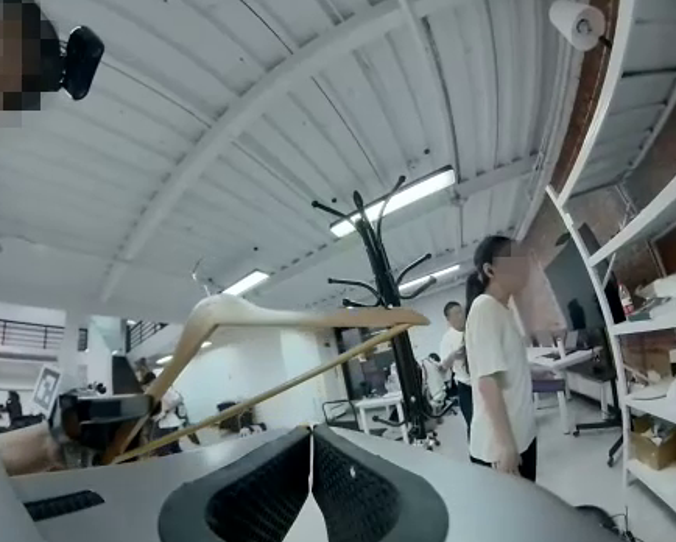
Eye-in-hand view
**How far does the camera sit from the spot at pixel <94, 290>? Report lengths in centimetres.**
Depth: 249.1 cm.

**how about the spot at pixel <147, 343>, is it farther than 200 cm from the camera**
Yes.

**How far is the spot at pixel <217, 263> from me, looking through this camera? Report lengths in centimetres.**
297.3 cm from the camera.

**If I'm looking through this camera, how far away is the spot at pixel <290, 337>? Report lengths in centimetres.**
I'd say 466.3 cm.

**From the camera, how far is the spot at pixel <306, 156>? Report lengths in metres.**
The spot at pixel <306, 156> sits about 1.926 m away.

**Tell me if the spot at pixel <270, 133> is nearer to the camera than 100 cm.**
No.

